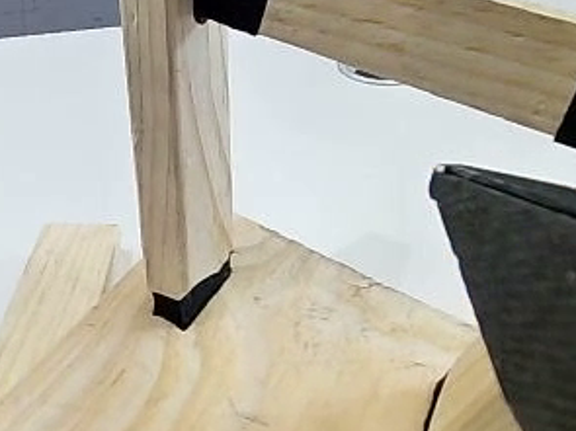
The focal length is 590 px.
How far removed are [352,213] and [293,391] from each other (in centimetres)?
13.3

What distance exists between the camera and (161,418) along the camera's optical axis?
196 millimetres

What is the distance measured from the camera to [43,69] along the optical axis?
16.68 inches

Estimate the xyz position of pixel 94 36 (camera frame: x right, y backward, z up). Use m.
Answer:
(-0.163, -0.475, 0.154)

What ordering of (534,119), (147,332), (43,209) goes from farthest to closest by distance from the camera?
1. (43,209)
2. (147,332)
3. (534,119)

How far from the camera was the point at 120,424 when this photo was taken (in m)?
0.193

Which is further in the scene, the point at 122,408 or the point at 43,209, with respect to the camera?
the point at 43,209

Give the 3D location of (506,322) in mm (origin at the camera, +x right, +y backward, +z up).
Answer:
(28, -88, -13)

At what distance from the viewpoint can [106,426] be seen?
7.55 inches

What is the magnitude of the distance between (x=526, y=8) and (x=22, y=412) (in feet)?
0.615

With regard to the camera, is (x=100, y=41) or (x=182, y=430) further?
(x=100, y=41)

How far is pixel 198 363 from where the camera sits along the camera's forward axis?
0.214 metres

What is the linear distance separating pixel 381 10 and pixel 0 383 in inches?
7.44

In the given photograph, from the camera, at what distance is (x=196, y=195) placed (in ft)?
0.668

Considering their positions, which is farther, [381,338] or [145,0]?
[381,338]

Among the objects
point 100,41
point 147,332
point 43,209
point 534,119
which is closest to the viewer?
point 534,119

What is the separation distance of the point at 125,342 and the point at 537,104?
15.2 cm

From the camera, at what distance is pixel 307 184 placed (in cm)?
34.2

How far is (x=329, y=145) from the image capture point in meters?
0.375

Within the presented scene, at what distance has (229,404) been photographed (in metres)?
0.203

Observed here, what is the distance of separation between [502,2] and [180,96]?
9.0cm

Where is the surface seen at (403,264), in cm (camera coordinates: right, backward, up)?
(5.2, -29.9, -2.2)

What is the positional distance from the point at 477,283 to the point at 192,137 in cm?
11.8
